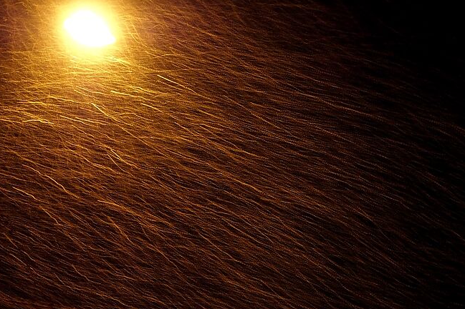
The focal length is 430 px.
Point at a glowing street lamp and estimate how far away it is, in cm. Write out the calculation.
Position in the image: (89, 28)
Edges: (66, 18), (114, 41)
Span in pixels = √((114 - 66)² + (41 - 18)²) = 53 px
True span ≈ 45.0 cm
Distance from the camera = focal length × true span / span in pixels = 430 × 45.0 / 53 = 365.1 cm
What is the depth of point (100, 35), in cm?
369.5
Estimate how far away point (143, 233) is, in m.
3.600
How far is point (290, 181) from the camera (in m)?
3.535
